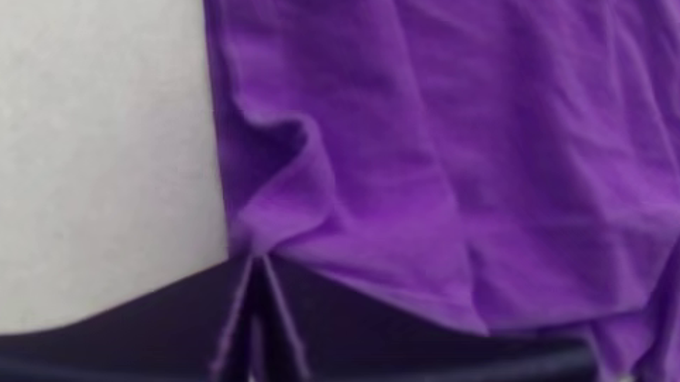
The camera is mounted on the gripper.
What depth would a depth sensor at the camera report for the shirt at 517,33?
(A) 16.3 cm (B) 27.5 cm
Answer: (A)
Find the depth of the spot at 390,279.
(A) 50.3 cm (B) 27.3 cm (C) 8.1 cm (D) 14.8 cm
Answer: (D)
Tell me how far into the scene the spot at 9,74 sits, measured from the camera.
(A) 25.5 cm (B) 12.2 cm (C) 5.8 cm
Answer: (B)
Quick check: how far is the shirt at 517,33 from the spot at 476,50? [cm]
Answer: 1.9 cm.
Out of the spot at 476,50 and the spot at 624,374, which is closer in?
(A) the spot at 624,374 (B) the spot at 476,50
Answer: (B)
